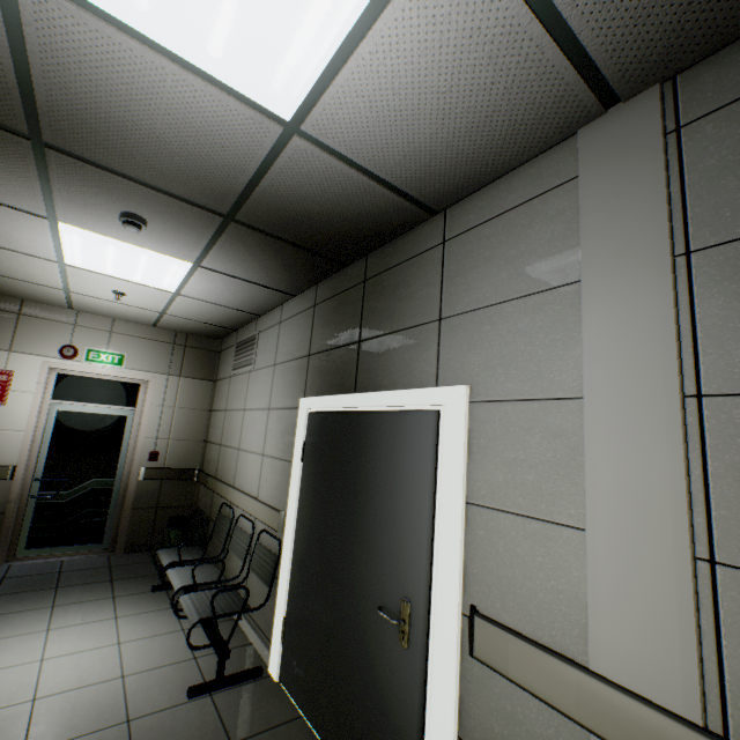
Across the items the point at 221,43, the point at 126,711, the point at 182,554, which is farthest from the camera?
the point at 182,554

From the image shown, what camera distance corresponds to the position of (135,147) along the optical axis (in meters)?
1.95

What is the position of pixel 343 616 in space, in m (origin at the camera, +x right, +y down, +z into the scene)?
(-0.16, 1.55, 2.32)

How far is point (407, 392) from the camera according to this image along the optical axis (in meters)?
2.20

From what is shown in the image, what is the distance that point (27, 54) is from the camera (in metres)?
1.50

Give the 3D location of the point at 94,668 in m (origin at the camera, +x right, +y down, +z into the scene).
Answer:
(-2.09, 2.27, 2.81)

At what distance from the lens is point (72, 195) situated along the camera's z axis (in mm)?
2434

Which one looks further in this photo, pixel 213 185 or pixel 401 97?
pixel 213 185

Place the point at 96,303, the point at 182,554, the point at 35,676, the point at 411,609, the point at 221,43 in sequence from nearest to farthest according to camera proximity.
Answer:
1. the point at 221,43
2. the point at 411,609
3. the point at 35,676
4. the point at 182,554
5. the point at 96,303

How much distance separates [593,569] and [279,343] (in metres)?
3.47

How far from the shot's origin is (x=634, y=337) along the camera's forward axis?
51.7 inches

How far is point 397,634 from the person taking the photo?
1944 millimetres

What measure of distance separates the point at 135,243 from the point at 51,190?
65 centimetres

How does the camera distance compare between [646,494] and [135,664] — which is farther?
[135,664]

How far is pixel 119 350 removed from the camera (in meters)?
5.44

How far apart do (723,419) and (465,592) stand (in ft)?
4.04

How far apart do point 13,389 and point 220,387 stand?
96.6 inches

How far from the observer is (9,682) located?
2.60 m

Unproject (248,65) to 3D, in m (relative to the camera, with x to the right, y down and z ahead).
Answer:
(-0.48, -1.20, 1.46)

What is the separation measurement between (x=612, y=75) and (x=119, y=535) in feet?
22.4

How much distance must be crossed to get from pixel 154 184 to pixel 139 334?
406 cm

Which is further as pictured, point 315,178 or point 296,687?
point 296,687

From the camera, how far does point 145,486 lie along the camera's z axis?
5.47 meters
